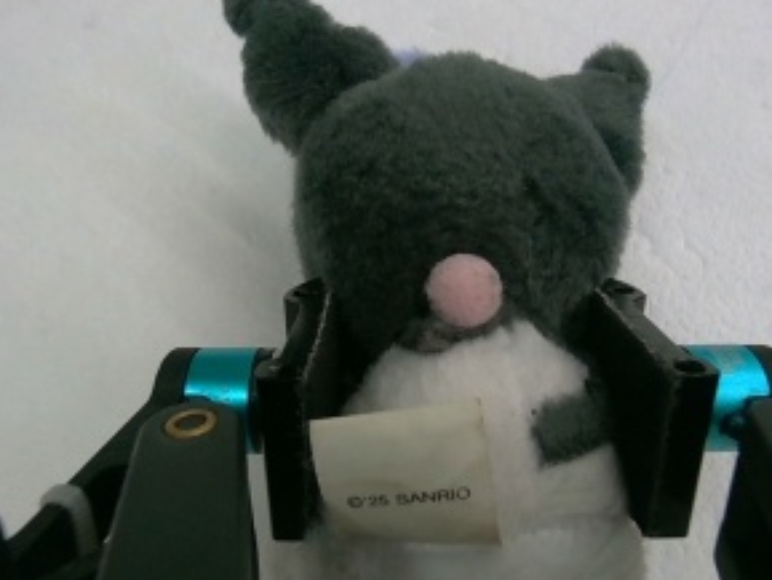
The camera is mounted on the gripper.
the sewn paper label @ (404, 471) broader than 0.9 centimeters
yes
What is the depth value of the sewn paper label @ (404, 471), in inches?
Depth: 2.7 inches.
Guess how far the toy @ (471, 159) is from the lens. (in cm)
It's roughly 7.8 centimeters from the lens.
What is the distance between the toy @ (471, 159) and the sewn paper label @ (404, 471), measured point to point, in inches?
1.6 inches
